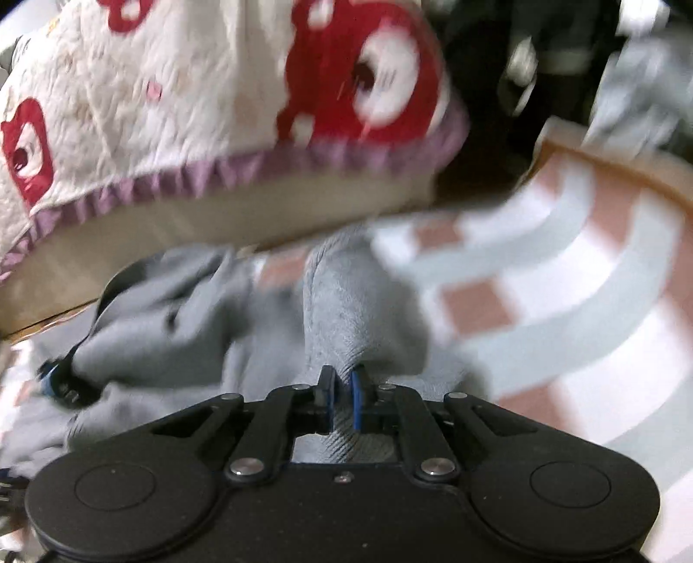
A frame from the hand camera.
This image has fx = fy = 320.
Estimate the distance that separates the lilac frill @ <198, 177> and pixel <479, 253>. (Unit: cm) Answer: My estimate is 36.8 cm.
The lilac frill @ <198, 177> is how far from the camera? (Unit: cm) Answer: Approximately 37.9 cm.
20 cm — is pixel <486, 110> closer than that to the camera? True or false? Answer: false
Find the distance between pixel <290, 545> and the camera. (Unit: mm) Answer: I'd estimate 37 mm.
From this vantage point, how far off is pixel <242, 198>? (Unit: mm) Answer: Maybe 446 mm.
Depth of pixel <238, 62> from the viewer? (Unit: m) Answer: Roughly 0.297 m.
